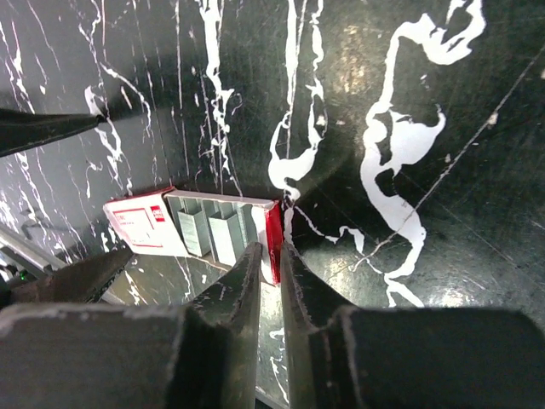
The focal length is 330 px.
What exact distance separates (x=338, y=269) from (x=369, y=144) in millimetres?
58

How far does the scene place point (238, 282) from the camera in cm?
9.8

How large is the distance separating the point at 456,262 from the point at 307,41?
0.088m

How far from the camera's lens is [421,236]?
0.115m

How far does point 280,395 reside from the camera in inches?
8.94

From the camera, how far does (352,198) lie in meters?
0.124

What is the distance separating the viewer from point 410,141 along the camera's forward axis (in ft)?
0.337

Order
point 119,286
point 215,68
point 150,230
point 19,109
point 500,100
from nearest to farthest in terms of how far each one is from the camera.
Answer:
point 500,100, point 215,68, point 150,230, point 19,109, point 119,286

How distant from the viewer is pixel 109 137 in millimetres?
199

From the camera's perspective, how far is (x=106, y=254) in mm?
230

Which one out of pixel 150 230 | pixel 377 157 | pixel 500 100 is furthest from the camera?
pixel 150 230

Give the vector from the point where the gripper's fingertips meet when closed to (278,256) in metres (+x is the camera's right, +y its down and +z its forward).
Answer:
(0.003, 0.002, 0.001)

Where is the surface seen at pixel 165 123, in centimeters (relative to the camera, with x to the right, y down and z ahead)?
(-5.4, -4.2, 16.4)

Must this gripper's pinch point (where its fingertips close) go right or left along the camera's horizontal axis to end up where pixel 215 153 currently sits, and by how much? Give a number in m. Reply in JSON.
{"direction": "left", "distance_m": 0.026}

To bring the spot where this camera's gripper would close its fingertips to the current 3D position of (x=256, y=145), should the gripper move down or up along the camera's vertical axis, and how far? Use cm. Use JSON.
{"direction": "up", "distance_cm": 4.5}

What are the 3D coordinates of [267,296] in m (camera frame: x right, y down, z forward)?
(-0.004, 0.049, 0.182)

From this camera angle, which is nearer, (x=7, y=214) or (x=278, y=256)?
(x=278, y=256)

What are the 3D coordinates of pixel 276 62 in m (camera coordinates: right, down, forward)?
(0.000, -0.051, 0.116)

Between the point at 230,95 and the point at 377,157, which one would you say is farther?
the point at 230,95

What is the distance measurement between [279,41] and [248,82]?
2.0cm

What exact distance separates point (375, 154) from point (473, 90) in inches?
1.31

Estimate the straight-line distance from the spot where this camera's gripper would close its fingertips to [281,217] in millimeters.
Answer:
16

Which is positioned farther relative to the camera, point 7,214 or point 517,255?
point 7,214

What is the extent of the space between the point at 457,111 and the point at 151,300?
0.263 meters

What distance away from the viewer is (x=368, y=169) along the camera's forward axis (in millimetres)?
115

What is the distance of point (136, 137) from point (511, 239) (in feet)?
0.578

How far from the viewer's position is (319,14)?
10.0 cm
